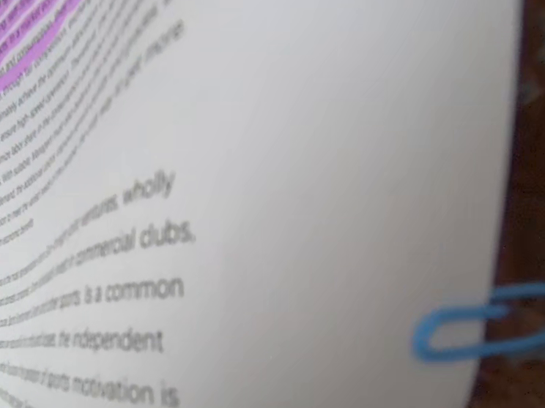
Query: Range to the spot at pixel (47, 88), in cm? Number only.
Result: 13.4
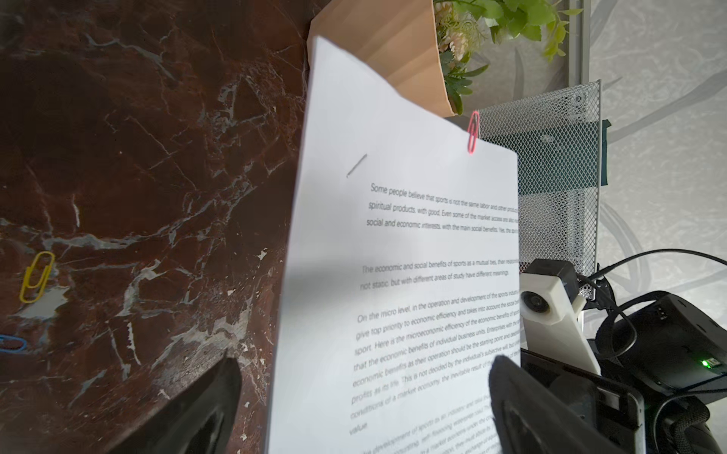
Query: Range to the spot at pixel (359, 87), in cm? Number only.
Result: 11.3
